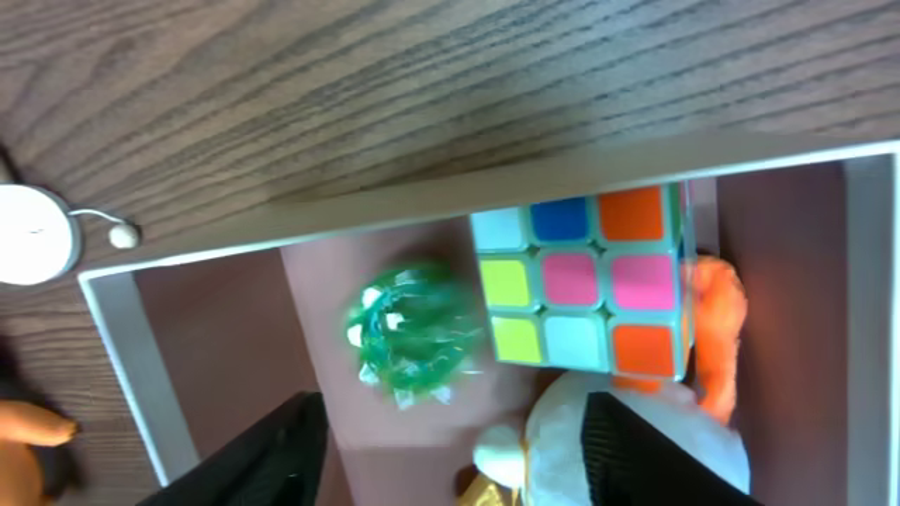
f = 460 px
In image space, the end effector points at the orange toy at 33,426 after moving down.
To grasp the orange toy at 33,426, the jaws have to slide left.
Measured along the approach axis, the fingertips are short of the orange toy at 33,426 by 12.2 centimetres.
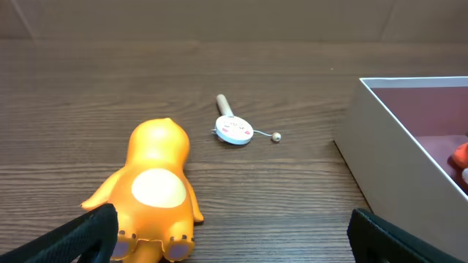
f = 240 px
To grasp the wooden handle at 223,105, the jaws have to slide left.
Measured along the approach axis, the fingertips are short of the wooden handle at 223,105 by 25.4 centimetres.
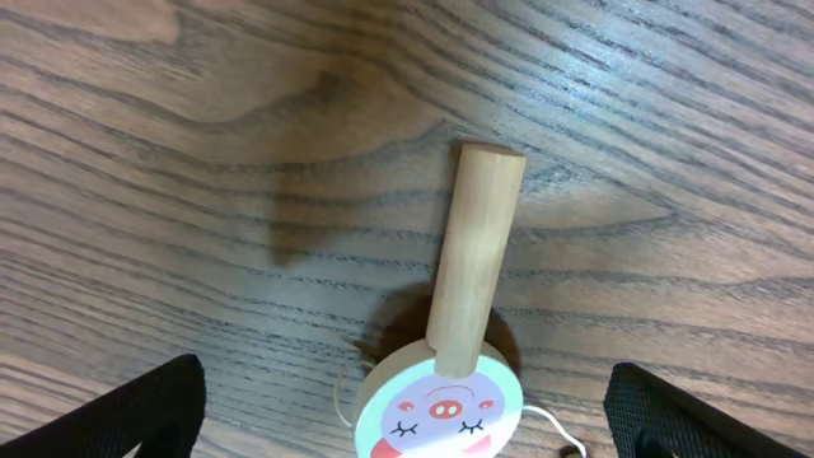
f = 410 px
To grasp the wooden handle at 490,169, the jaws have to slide right.
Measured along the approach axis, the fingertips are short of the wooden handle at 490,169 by 2.3 centimetres.
